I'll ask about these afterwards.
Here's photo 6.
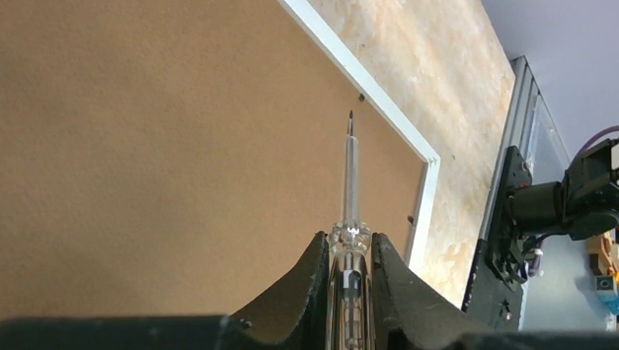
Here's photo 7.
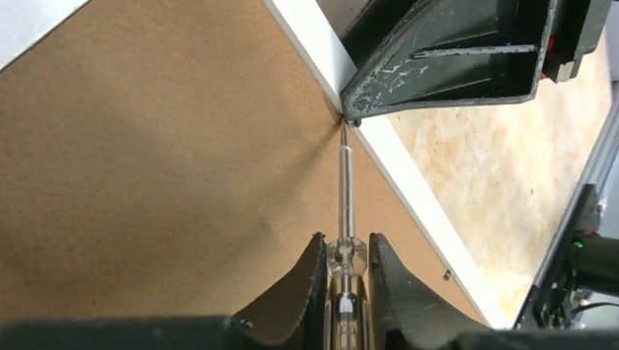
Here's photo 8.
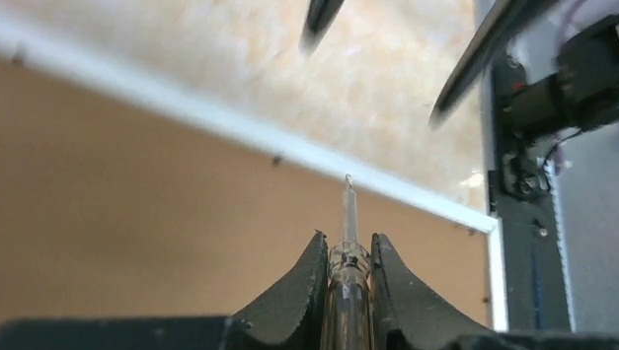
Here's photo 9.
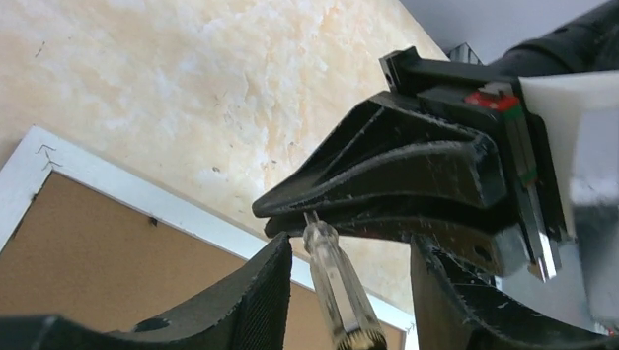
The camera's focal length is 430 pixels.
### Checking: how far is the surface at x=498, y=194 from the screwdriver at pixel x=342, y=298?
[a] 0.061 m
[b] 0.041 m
a

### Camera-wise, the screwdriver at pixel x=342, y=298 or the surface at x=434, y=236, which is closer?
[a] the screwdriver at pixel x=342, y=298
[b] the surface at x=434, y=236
a

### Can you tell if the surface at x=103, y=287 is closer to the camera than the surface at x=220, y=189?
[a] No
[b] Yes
b

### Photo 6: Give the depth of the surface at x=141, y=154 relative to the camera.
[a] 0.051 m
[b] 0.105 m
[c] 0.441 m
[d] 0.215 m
d

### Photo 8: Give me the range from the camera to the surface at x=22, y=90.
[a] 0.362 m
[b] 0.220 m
b

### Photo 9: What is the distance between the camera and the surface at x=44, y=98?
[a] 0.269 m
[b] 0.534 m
a

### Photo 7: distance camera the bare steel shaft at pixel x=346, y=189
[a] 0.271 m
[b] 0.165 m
b

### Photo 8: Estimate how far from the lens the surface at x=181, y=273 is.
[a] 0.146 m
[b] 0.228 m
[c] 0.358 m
b

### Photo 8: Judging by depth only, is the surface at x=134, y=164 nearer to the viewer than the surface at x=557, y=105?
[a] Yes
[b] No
a

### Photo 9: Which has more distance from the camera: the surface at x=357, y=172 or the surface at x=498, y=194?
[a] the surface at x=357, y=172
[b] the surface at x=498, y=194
a

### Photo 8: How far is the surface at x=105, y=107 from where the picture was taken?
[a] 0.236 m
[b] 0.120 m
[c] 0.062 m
a

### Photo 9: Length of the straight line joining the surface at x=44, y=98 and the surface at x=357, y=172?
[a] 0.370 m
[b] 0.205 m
b

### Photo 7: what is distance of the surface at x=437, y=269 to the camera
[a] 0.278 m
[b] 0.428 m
a

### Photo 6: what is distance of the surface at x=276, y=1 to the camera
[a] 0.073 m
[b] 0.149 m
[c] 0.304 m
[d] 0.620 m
c

